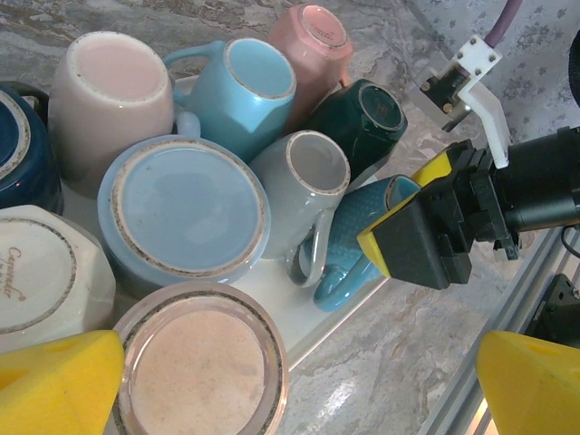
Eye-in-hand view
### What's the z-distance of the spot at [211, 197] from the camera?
around 221 millimeters

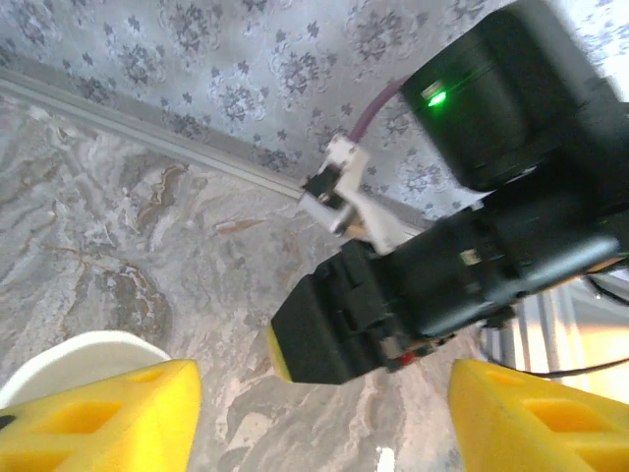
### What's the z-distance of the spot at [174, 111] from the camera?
around 463 millimeters

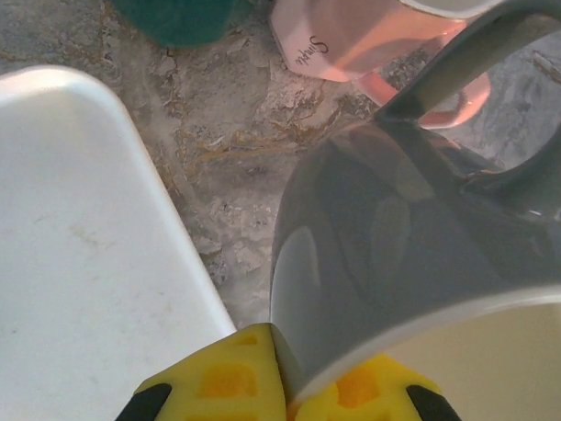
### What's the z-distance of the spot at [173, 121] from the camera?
around 204 millimeters

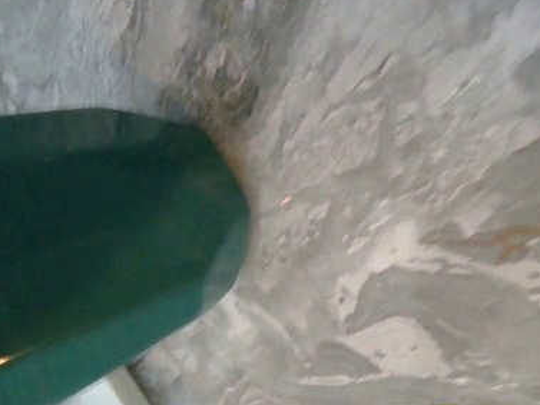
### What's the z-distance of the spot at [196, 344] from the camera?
around 233 millimeters

